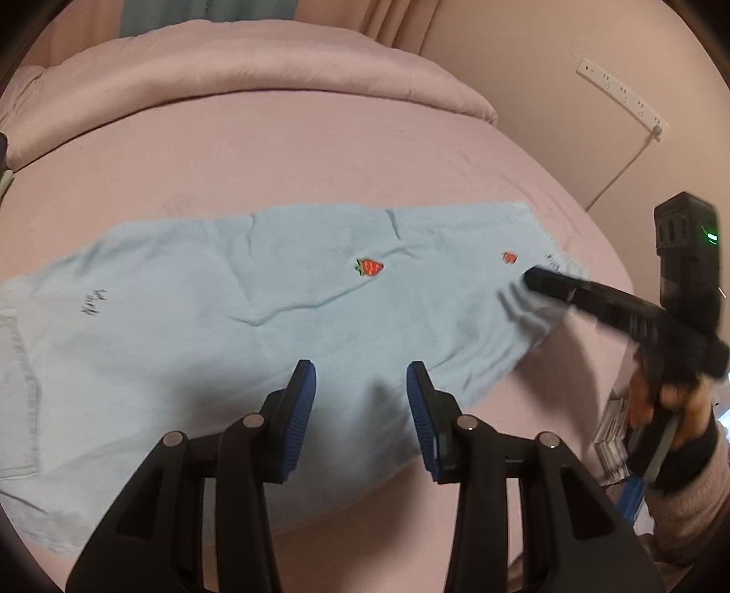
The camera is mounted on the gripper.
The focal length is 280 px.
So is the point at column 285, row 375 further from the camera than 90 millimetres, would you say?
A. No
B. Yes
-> B
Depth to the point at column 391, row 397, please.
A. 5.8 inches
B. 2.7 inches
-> A
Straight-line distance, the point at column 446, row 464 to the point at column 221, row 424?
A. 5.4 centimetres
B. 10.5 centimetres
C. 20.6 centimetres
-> B
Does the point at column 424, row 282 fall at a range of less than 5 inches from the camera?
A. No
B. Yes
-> A
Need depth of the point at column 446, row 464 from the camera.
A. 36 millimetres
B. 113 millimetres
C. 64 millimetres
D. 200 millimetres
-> C
